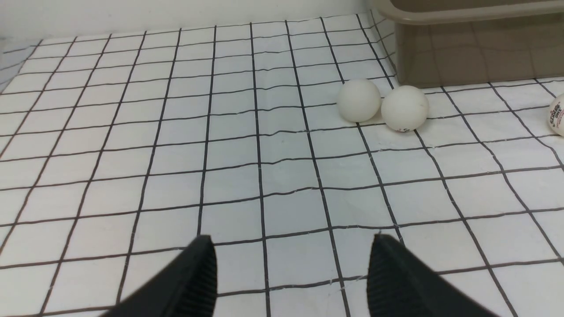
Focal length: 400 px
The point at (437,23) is 0.087 metres above the tabletop.
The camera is 0.235 metres above the tabletop.
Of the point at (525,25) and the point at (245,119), the point at (245,119) is lower.
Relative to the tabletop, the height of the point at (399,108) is 0.027 metres.
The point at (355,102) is 0.024 metres above the tabletop.
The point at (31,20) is 0.026 metres above the tabletop.
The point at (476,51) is 0.046 metres above the tabletop.
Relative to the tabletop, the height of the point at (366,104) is 0.022 metres.
